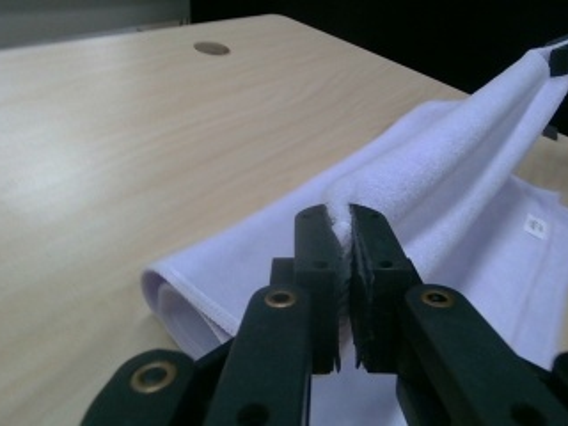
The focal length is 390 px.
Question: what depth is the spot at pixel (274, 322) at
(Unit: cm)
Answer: 6.6 centimetres

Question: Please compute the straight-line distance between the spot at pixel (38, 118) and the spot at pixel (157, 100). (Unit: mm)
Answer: 108 millimetres

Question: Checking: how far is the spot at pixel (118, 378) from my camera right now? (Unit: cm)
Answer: 5.7 centimetres

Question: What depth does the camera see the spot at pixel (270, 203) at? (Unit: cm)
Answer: 31.1 centimetres

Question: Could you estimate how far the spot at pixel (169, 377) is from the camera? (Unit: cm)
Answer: 5.8 centimetres

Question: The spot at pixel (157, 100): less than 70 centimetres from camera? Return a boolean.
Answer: true

